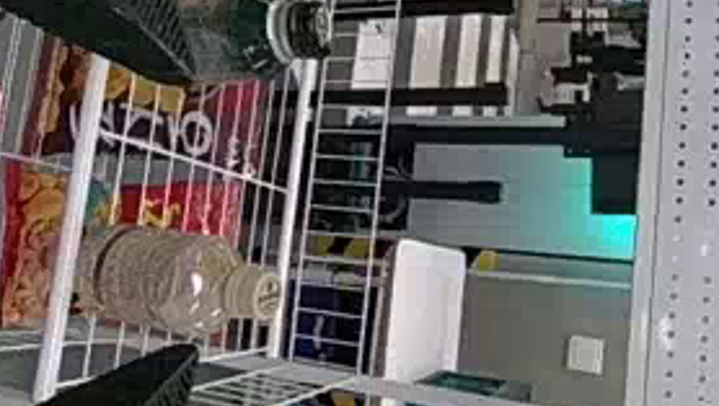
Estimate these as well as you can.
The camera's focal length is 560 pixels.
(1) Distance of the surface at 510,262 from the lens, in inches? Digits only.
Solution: 85.4
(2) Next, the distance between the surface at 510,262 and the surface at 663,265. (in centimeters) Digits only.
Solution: 176.8
